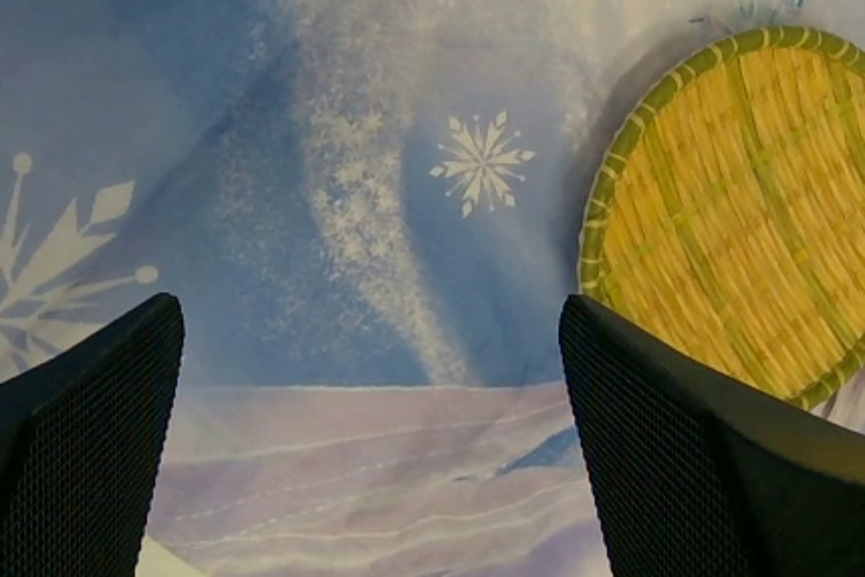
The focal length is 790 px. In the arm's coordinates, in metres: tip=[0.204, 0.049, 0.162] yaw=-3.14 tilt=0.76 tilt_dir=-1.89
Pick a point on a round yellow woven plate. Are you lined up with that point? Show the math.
Round yellow woven plate: at (755, 224)
Where the gripper would land if it went straight down: (257, 204)
Offset right in the image ≈ 0.215 m
Offset up in the image ≈ -0.017 m
Image right, in the arm's axes = (cos(yaw), sin(yaw)) = (cos(-3.14), sin(-3.14)) = (-1.000, -0.002)
Image up, in the arm's axes = (-sin(yaw), cos(yaw)) = (0.002, -1.000)
Move = offset right × image right + offset up × image up = 0.215 × (-1.000, -0.002) + (-0.017) × (0.002, -1.000) = (-0.215, 0.017) m
Goal = tip + move = (0.204, 0.049) + (-0.215, 0.017) = (-0.011, 0.066) m
Distance to move = √((-0.215)² + 0.017²) = 0.216 m
Lined up (within 0.02 m)? 0.216 ≥ 0.02, so no
